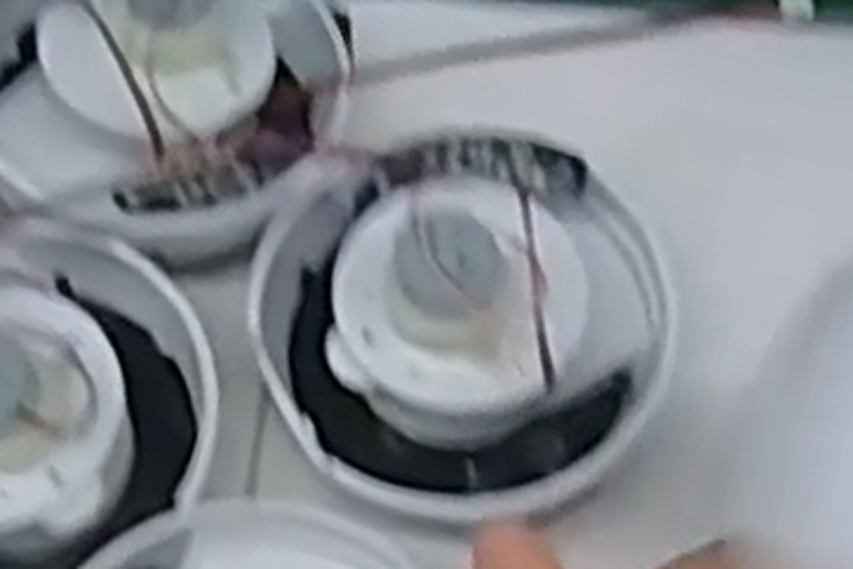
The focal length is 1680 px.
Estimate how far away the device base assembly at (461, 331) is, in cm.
43.8
